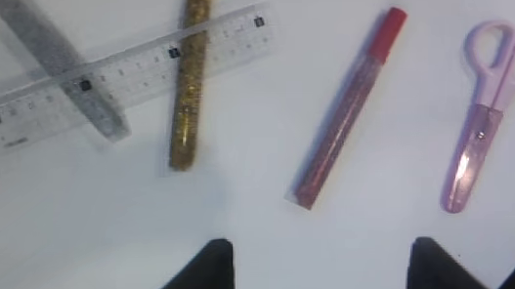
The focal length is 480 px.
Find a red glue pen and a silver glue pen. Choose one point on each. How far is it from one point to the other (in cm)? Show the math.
Red glue pen: pixel (346, 108), depth ≈ 28.3 cm
Silver glue pen: pixel (58, 59), depth ≈ 26.8 cm
Gap in the image plane ≈ 16.2 cm
Depth gap = 28.3 − 26.8 = 1.5 cm
Distance = √(gap in the image plane² + depth gap²) = √(16.2² + 1.5²) = 16.3 cm
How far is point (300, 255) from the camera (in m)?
0.293
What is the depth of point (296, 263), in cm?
29.3
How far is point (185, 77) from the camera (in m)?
0.272
